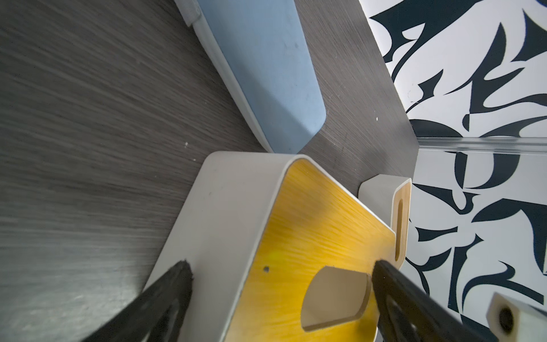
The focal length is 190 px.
Please tell me the depth of the spot at (202, 97) as seen from the camera. Roughly is fine. -> Approximately 149 mm.
Where along the depth axis is the spot at (371, 85), counting from the camera? Roughly is fine. -> Approximately 362 mm.
The spot at (237, 52): less than 50 mm from camera? (Y/N) -> N.
Need the closer of the spot at (100, 73) and the spot at (450, 254) to the camera. -> The spot at (100, 73).
Now find how far the spot at (450, 254) is from the spot at (202, 97). Roughly is fine. -> Approximately 798 mm.
